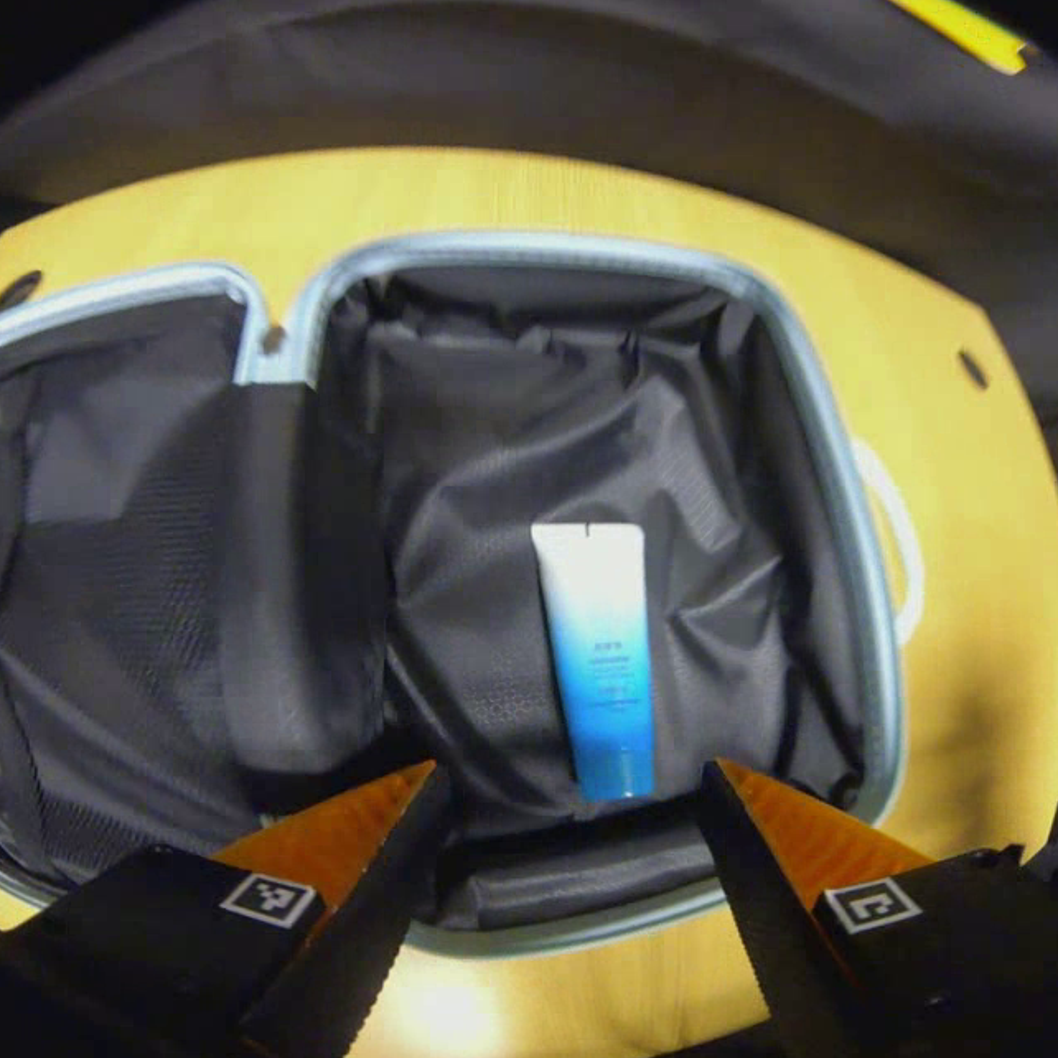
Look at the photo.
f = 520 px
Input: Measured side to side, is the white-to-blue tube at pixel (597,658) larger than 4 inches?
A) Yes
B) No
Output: B) No
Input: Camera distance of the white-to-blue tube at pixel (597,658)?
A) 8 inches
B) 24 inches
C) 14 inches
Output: A) 8 inches
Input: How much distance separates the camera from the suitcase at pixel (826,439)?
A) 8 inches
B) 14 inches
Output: A) 8 inches
